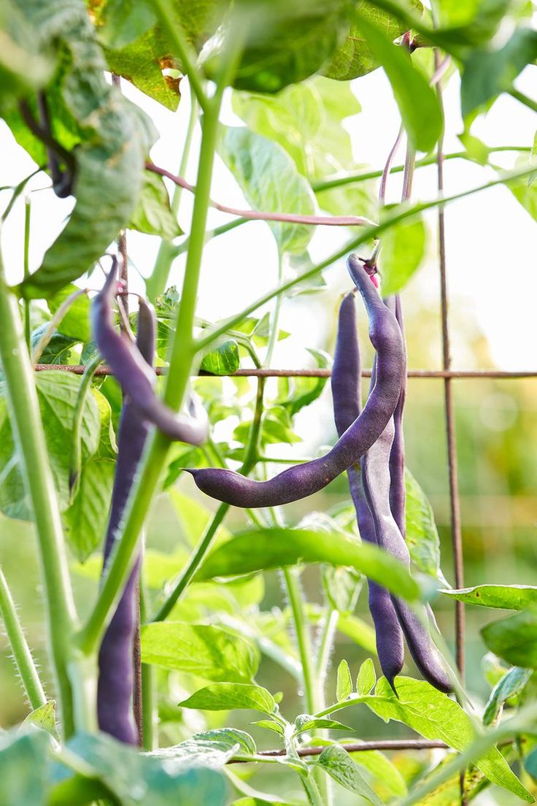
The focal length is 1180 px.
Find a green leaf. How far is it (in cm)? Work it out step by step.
Location: (306, 550)
Opposite edges: (209, 554), (403, 565)
Span in pixels = sqrt((403 - 209)^2 + (565 - 554)^2) = 194 px
True span: about 6.6 cm
Distance = focal length * true span / span in pixels = 1180 * 6.6 / 194 = 40.1 cm
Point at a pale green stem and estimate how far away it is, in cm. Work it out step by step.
Location: (175, 372)
Opposite edges: (93, 648), (238, 39)
Span in pixels = sqrt((238 - 93)^2 + (648 - 39)^2) = 626 px
True span: about 21.1 cm
Distance = focal length * true span / span in pixels = 1180 * 21.1 / 626 = 39.8 cm
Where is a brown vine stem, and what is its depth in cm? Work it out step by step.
Location: (266, 214)
Opposite edges: (146, 167), (374, 225)
Span in pixels = sqrt((374 - 146)^2 + (225 - 167)^2) = 235 px
True span: about 10.2 cm
Distance = focal length * true span / span in pixels = 1180 * 10.2 / 235 = 51.2 cm
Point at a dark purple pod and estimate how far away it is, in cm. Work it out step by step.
Location: (126, 606)
Opposite edges: (114, 735), (142, 303)
Span in pixels = sqrt((142 - 114)^2 + (735 - 303)^2) = 433 px
True span: about 15.4 cm
Distance = focal length * true span / span in pixels = 1180 * 15.4 / 433 = 42.0 cm
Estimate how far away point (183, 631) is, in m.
0.629
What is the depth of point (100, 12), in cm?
47.1
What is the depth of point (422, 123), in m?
0.414
